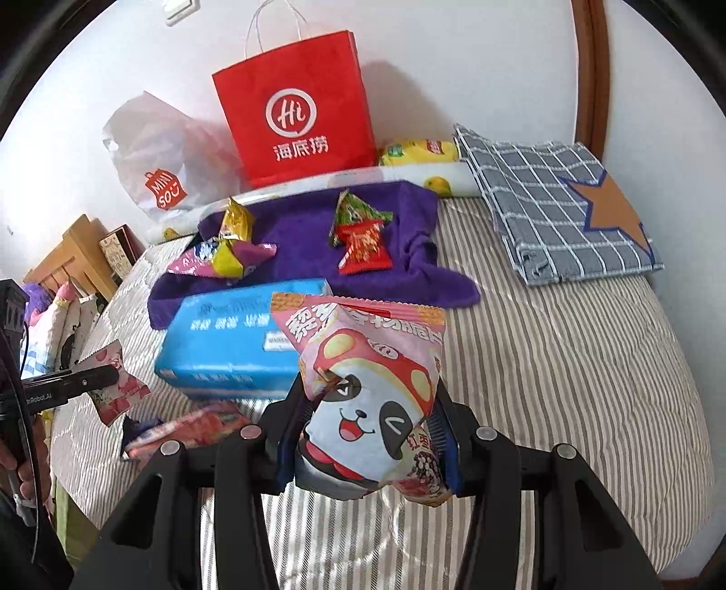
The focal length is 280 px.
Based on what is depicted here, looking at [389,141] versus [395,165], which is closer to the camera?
[395,165]

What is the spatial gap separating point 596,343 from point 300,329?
0.865 ft

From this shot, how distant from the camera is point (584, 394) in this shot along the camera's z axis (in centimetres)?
17.5

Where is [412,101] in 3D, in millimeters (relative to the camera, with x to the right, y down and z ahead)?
(82, -393, 419)

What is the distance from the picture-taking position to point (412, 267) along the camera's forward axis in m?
0.244

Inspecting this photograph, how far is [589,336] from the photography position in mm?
208

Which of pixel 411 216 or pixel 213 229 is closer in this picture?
pixel 411 216

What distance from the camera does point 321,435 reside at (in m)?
0.072

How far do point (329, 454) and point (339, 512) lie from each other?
13.2 cm

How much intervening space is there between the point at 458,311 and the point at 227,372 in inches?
8.03

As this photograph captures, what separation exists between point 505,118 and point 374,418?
0.603 metres

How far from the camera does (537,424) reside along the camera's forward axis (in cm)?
17.1

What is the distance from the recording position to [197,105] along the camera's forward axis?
1.299ft

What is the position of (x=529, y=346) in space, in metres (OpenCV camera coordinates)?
(0.142, 0.033, 0.217)

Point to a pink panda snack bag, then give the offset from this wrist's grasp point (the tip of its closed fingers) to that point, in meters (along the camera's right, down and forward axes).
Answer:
[367, 395], offset (-0.001, -0.011, -0.051)

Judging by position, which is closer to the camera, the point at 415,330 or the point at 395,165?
the point at 415,330

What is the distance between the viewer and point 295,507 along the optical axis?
0.158 metres

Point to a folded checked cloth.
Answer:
(553, 204)

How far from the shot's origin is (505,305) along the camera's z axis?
249 millimetres
